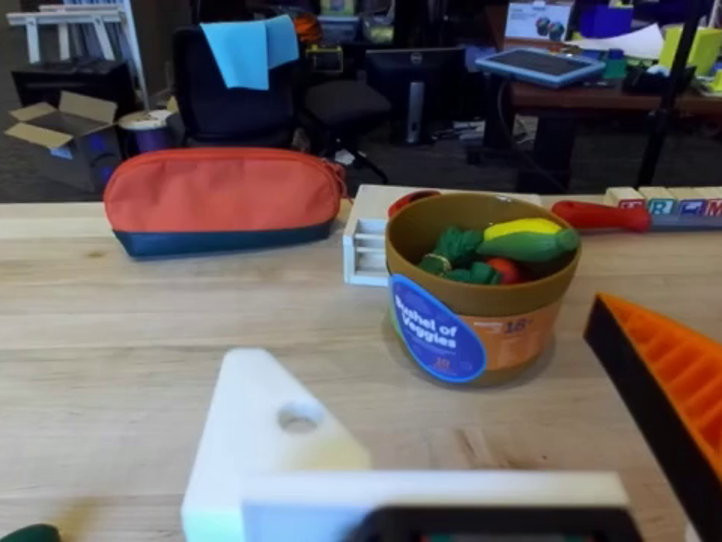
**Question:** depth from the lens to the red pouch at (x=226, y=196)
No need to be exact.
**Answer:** 55cm, roughly.

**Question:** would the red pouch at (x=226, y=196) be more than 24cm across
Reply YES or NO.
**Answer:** NO.

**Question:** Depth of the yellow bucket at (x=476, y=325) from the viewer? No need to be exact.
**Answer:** 36cm from the camera.

